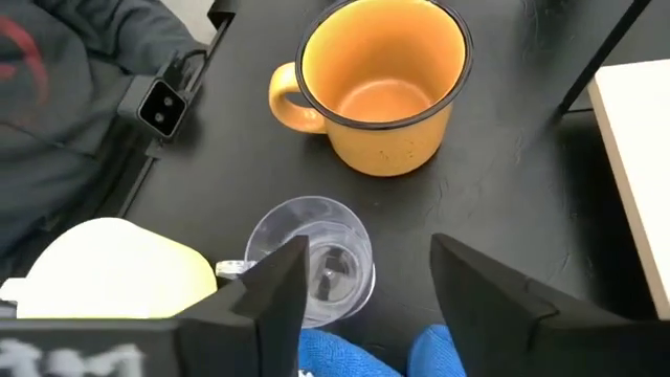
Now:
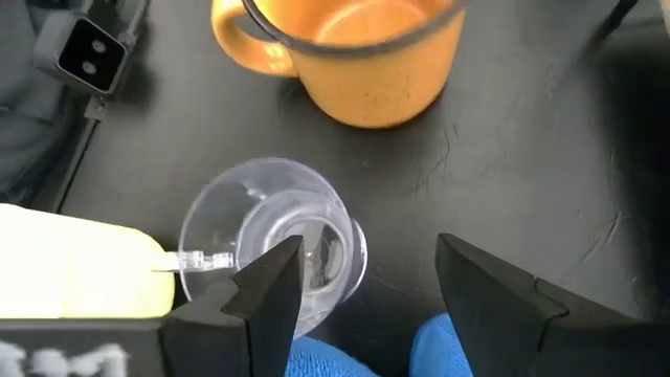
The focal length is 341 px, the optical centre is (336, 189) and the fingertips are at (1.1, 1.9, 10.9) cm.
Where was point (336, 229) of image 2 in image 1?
[352, 254]
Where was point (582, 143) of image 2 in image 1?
[543, 197]
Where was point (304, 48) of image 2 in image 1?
[338, 120]
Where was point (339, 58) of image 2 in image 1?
[365, 130]
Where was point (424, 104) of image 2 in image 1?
[423, 160]
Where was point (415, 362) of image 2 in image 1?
[411, 364]
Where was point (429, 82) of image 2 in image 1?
[427, 146]
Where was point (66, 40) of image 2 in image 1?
[146, 97]
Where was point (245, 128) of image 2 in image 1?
[278, 170]
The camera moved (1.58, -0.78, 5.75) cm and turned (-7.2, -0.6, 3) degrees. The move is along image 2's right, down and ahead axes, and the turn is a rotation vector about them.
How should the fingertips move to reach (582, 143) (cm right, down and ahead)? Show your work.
Match in image 1: (543, 197)
Lens distortion: small
Without the rotation = (543, 197) rotated by (7.2, 0.6, -3) degrees = (548, 143)
Disparity in x = 548 - 582 = -34 px
Pixels from centre = 548 - 336 = 212 px
Depth = (focal length * move right - pixels from centre * move ahead) / disparity = (341 * 1.58 - 212 * 5.75) / (-34) = (538.78 - 1219) / (-34) = -680.22 / (-34) = 20.0 cm
Right of the camera ~ 14.6 cm
Down from the camera ~ -2.7 cm
From the fingertips = (right, down, depth) - fingertips = (14.6, -2.7, 20.0) - (1.1, 1.9, 10.9) = (13.5, -4.6, 9.1) cm
Between the fingers? no
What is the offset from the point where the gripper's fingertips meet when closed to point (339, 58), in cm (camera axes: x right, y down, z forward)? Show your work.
Match in image 1: (365, 130)
Lens distortion: small
Without the rotation = (365, 130) rotated by (7.2, 0.6, -3) degrees = (365, 83)
Disparity in x = 365 - 339 = 26 px
Pixels from centre = 365 - 336 = 29 px
Depth = (focal length * move right - pixels from centre * move ahead) / disparity = (341 * 1.58 - 29 * 5.75) / 26 = (538.78 - 166.75) / 26 = 372.03 / 26 = 14.3 cm
Right of the camera = (x - centre x) * depth / focal length = (339 - 336) * 14.3 / 341 = 0.1 cm
Down from the camera = (y - centre y) * depth / focal length = (58 - 189) * 14.3 / 341 = -5.5 cm
From the fingertips = (right, down, depth) - fingertips = (0.1, -5.5, 14.3) - (1.1, 1.9, 10.9) = (-1.0, -7.4, 3.4) cm
Between the fingers? no
